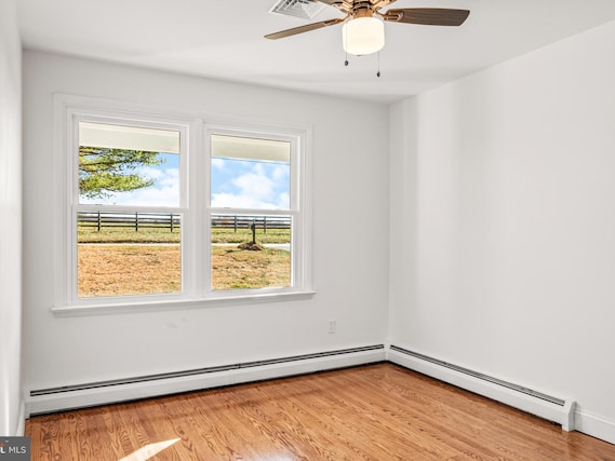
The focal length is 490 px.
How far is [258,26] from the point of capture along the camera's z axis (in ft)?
9.59

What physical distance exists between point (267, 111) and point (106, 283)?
1.89 m

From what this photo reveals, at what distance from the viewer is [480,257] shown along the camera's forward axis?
3767mm

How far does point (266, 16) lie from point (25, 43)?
1638 mm

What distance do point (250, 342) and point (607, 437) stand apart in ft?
8.35

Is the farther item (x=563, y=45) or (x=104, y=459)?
(x=563, y=45)

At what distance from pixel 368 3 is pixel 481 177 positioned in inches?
80.6

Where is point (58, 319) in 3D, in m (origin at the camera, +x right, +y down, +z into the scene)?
(-1.73, 0.62, 3.37)

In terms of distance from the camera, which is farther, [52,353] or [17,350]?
[52,353]

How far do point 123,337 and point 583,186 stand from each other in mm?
3288

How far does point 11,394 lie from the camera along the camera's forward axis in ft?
7.64

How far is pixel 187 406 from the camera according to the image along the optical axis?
3441 millimetres

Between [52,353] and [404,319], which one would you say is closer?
[52,353]

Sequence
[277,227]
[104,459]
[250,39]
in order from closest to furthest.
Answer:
1. [104,459]
2. [250,39]
3. [277,227]

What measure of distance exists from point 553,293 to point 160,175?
117 inches

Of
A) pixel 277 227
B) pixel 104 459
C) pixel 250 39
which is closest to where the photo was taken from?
pixel 104 459

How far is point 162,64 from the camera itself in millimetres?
3558

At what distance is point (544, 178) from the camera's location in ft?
10.8

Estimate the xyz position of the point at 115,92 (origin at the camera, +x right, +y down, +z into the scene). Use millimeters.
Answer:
(-1410, -1014, 3557)

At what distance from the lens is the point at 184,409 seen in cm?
337

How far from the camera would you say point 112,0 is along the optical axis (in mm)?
2610

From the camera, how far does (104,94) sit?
3.52 metres

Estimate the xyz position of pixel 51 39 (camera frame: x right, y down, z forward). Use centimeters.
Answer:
(-164, -122, 310)
